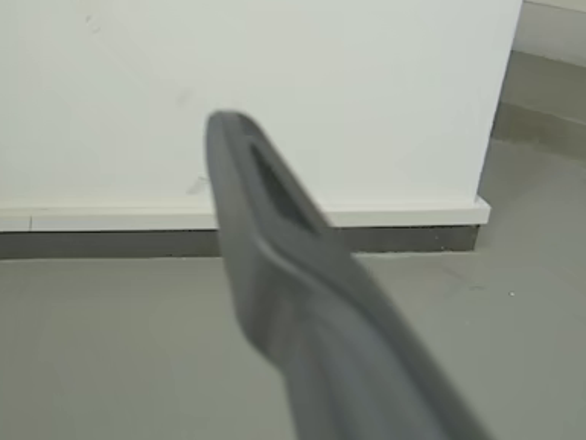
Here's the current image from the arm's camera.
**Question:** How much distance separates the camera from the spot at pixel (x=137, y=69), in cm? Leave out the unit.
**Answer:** 88.0

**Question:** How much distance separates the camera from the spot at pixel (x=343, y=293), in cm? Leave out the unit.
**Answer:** 8.8

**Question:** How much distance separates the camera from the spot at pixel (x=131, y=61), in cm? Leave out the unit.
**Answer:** 87.2

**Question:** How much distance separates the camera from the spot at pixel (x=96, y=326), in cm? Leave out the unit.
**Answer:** 89.8

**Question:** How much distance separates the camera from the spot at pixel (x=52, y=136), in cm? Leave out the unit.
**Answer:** 89.8

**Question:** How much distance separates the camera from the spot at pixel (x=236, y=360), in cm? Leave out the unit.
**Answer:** 89.3

